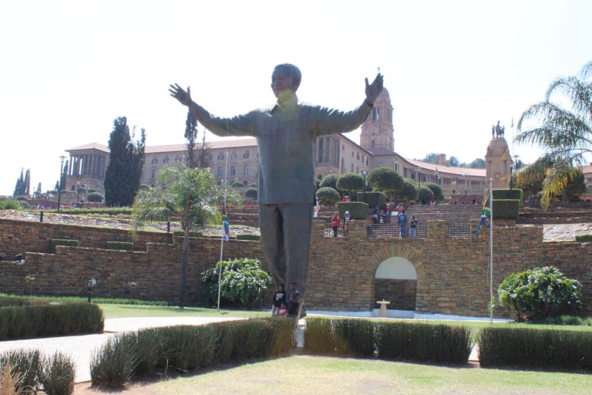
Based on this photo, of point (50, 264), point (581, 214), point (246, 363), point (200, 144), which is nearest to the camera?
point (246, 363)

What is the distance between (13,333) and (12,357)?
3379 millimetres

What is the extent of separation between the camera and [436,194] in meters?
56.2

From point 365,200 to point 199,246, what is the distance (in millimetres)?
16158

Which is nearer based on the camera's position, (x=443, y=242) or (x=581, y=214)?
(x=443, y=242)

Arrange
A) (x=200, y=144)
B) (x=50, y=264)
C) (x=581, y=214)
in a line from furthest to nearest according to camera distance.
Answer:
(x=200, y=144) > (x=581, y=214) > (x=50, y=264)

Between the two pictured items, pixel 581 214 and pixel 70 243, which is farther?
pixel 581 214

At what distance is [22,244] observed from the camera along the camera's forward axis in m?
21.0

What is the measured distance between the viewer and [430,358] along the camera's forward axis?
19.3 ft

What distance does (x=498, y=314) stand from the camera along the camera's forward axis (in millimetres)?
19766

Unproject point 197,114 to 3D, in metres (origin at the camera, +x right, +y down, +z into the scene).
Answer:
(-1.09, -0.91, 6.24)

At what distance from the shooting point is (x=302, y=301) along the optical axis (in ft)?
20.5

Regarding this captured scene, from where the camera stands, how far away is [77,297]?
60.6 feet

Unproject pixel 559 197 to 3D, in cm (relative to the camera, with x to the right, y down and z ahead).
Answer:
(1942, 0, 4172)

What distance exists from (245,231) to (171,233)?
8.06 meters

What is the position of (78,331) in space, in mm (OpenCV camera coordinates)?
(-2842, 1743, 7387)

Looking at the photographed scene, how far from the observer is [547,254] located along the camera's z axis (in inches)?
771

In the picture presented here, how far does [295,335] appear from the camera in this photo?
607cm

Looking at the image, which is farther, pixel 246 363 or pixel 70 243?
pixel 70 243

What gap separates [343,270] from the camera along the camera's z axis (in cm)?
2269

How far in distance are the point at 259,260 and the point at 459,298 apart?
776 centimetres

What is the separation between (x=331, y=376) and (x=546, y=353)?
2.52 meters

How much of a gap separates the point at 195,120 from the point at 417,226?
131 feet
